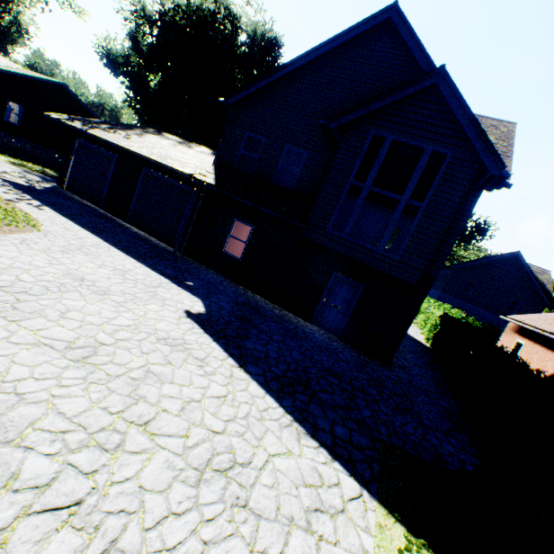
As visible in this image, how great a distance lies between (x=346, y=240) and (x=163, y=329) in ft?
20.9

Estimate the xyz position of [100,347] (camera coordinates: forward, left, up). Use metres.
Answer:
(4.82, 2.96, -1.19)

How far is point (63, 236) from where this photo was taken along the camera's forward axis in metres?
9.20

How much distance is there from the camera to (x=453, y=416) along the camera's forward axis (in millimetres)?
8331

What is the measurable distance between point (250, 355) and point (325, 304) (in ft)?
17.0

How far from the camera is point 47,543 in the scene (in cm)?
229

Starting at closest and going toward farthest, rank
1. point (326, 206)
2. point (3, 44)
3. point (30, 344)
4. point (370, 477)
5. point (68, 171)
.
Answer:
point (30, 344), point (370, 477), point (326, 206), point (68, 171), point (3, 44)

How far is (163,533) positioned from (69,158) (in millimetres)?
19861

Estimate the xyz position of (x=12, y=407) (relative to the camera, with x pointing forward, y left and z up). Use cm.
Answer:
(323, 298, -147)

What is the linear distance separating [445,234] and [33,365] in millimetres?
10900

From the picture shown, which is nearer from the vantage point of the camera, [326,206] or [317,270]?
[326,206]

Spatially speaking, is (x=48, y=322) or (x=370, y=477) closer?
(x=370, y=477)

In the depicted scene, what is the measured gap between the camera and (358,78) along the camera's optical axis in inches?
417

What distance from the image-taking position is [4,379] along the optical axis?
353 centimetres

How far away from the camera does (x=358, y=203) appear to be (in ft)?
31.2

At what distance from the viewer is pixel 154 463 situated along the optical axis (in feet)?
10.8

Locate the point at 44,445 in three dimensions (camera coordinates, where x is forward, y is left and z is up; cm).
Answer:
(299, 242, -176)

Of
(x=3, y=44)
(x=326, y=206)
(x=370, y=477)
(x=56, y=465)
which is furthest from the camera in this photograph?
(x=3, y=44)

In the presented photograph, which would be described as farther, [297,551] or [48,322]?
[48,322]

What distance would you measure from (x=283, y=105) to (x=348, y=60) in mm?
2795

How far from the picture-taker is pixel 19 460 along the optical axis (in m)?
2.76

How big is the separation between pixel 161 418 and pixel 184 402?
19.9 inches

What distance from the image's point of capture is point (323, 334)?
10.8 meters
